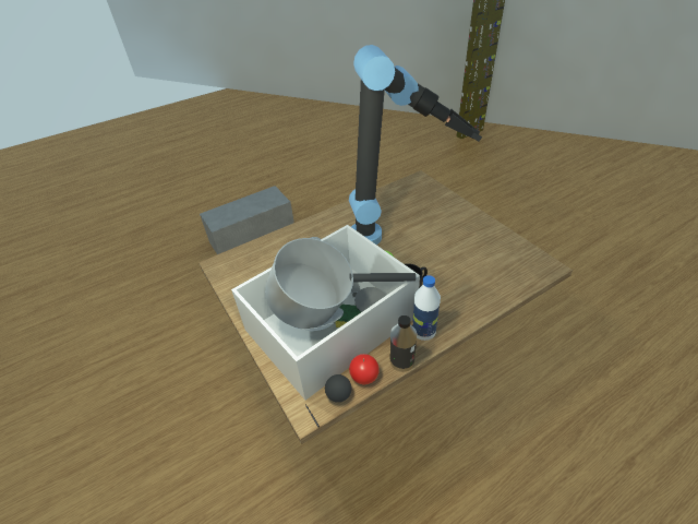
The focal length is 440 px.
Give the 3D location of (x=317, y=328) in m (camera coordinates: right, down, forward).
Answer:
(-0.078, 0.165, 1.094)

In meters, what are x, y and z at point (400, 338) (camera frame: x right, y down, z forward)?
(0.125, 0.186, 1.059)

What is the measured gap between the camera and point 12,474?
6.382 ft

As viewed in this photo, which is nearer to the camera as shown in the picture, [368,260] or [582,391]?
[368,260]

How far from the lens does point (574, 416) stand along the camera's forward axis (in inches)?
79.01

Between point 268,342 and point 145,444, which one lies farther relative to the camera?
point 145,444

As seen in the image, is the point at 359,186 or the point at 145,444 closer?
the point at 359,186

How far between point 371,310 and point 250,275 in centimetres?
52.4

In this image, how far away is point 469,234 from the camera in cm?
153.3

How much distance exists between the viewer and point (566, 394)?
2.088m

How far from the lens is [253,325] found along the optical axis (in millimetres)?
1155

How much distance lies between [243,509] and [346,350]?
1.128m

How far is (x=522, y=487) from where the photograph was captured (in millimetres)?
1798

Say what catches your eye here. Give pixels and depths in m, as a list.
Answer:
- ball [338, 388]: 1.047 m
- pot [314, 282]: 1.176 m
- bottle [402, 345]: 1.064 m

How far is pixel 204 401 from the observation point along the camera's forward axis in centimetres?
216.1

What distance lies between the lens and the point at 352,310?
125.3cm

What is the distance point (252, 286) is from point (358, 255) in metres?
0.347

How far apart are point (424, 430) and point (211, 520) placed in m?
0.971
